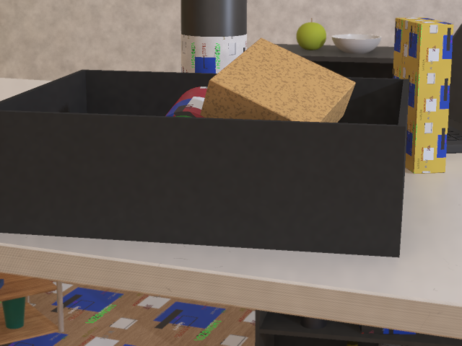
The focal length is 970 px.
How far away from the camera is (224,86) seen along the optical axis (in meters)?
0.90

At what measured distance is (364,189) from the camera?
2.822 ft

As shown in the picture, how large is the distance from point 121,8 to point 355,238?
12.460ft

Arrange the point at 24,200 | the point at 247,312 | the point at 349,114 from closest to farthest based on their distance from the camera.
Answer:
the point at 24,200 → the point at 349,114 → the point at 247,312

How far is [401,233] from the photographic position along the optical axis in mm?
938

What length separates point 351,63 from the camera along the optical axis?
2.52 metres

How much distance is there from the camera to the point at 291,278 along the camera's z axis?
0.81 m

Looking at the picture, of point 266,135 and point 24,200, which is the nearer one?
point 266,135

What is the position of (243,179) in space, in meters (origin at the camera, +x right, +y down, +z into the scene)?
(0.012, 0.006, 0.879)

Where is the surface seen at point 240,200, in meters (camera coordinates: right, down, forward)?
(0.009, 0.025, 0.884)

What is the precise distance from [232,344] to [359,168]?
2056mm

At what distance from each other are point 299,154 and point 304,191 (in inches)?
1.35

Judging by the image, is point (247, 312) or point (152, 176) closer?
point (152, 176)

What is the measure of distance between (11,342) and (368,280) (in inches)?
87.35

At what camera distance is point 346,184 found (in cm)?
86.2

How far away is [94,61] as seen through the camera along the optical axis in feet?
15.13

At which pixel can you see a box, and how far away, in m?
(426, 89), 1.155 m

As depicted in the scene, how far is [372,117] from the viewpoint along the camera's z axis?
1138 mm
